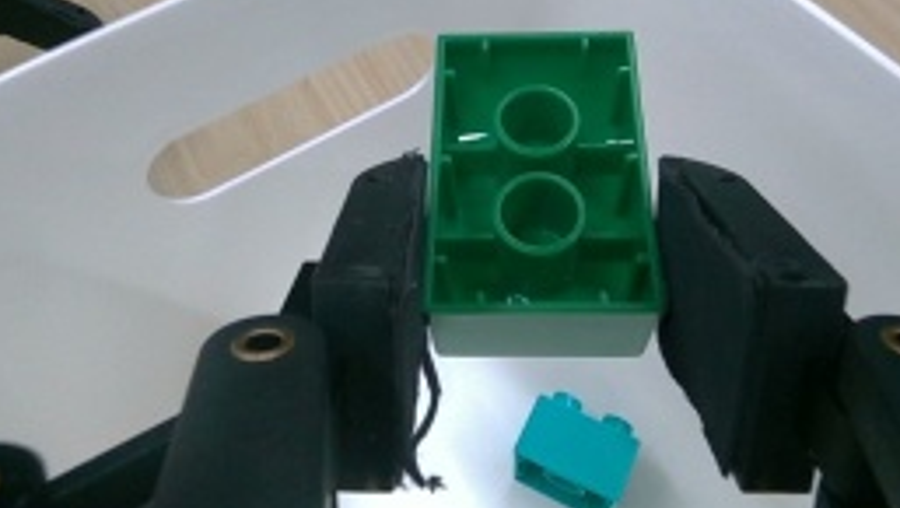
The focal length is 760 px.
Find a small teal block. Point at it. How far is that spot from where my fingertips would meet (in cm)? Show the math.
Where the fingertips would meet: pixel (535, 212), depth ≈ 11.2 cm
Small teal block: pixel (576, 450), depth ≈ 20.2 cm
Ahead = object depth − fingertip depth = 20.2 − 11.2 = 9.0 cm
Right of the fingertips ≈ 1.8 cm
Down from the fingertips ≈ 6.8 cm
Straight-line distance = √(ahead² + right² + down²) = √(9.0² + 1.8² + 6.8²) = 11.4 cm
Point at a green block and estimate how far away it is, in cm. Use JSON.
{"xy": [541, 254], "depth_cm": 9.3}
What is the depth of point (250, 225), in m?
0.221
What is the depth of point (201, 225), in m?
0.210
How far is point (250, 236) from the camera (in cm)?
22.3
